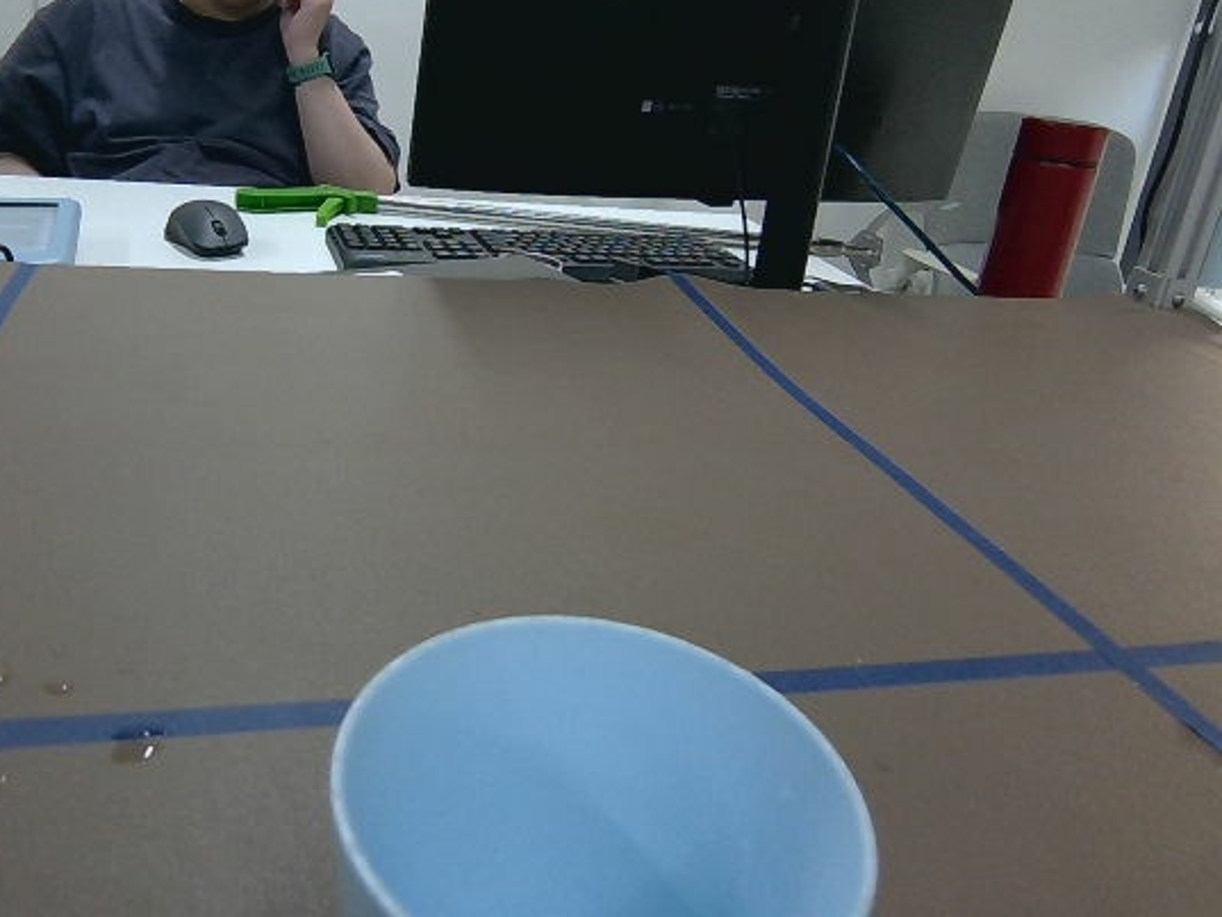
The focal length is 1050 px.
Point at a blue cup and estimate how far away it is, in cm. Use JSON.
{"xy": [556, 770], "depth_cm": 19.5}
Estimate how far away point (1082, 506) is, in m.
0.451
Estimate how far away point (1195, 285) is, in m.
0.748
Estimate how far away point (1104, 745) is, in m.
0.304
